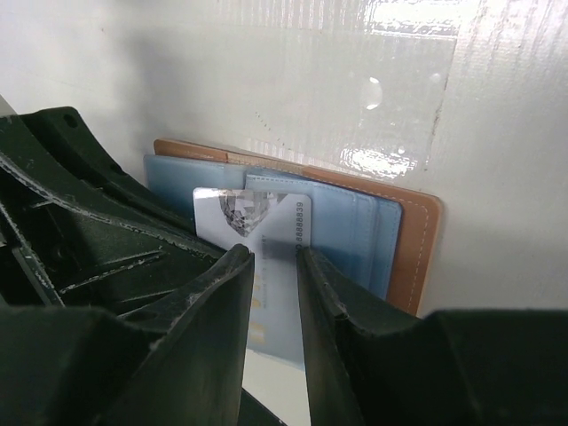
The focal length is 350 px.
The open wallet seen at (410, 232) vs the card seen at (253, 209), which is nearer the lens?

open wallet

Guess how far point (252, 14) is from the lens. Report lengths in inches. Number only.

5.5

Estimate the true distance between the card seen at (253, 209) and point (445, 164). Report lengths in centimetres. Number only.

8.1

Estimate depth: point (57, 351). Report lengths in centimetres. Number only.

2.9

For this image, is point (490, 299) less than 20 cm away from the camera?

Yes.

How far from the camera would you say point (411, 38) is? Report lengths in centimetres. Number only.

10.7

